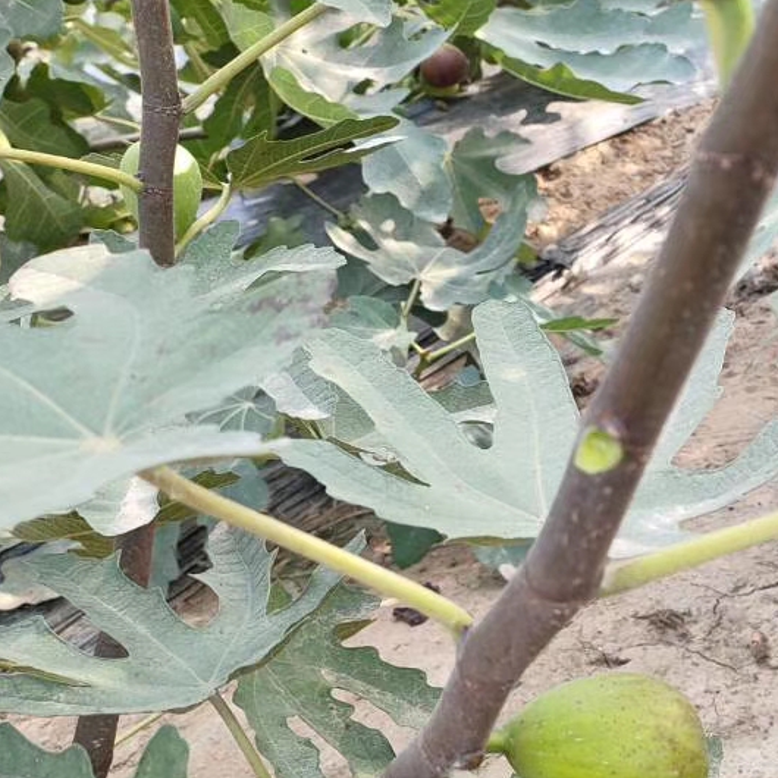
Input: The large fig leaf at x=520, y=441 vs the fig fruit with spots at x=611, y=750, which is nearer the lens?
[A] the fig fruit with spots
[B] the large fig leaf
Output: [A] the fig fruit with spots
